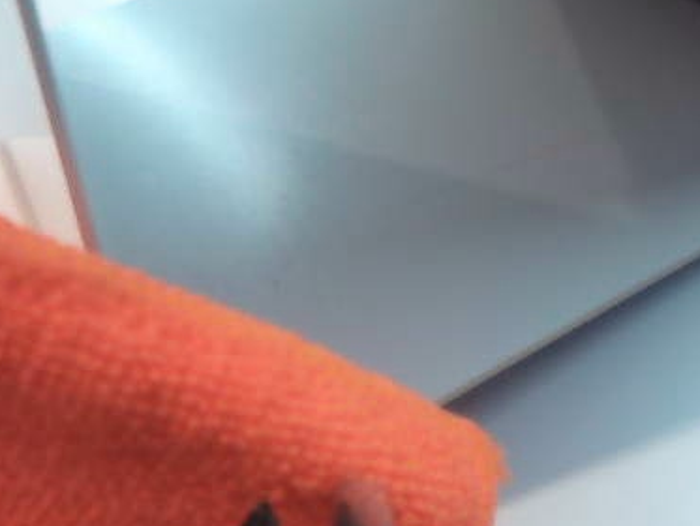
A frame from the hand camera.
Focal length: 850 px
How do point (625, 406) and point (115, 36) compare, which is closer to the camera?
point (625, 406)
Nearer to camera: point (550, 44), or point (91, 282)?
point (91, 282)
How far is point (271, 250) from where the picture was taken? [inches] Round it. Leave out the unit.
9
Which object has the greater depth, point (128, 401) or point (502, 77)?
point (502, 77)
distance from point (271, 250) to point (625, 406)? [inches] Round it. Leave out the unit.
4
